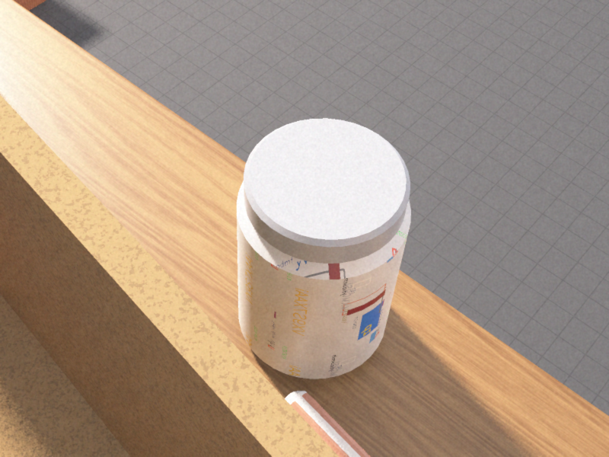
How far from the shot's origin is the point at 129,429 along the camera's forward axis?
35.8 centimetres

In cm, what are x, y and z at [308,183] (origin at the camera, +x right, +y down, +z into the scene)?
(0.2, -1.8, 35.1)

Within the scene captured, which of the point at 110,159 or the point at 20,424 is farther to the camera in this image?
the point at 110,159

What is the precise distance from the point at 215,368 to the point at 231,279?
221mm

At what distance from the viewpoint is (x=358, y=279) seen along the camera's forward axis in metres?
0.353

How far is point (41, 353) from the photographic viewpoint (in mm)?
419

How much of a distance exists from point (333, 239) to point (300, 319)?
0.053 meters

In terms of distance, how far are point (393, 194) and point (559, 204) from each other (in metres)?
1.046

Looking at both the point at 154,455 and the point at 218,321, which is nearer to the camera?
the point at 154,455

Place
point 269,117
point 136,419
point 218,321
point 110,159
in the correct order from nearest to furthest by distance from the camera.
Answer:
1. point 136,419
2. point 218,321
3. point 110,159
4. point 269,117

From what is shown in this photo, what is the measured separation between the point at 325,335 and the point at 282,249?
5.7 cm

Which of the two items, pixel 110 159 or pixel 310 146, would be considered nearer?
pixel 310 146

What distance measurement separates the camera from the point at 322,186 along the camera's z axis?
35.1 cm

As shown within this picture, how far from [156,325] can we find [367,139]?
15.7 cm

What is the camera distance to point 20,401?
40.4 cm

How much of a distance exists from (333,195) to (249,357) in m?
0.115

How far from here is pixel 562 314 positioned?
1.218 m

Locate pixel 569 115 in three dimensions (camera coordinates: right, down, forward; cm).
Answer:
(43.4, -18.5, 145.0)

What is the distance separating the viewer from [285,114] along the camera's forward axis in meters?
1.419

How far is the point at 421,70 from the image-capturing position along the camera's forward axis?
149.7cm

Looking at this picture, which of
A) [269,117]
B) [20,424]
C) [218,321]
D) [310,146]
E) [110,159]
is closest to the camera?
[310,146]

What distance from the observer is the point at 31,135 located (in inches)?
10.97

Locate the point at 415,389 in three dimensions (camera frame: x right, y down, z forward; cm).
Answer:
(5.3, 7.6, 42.1)
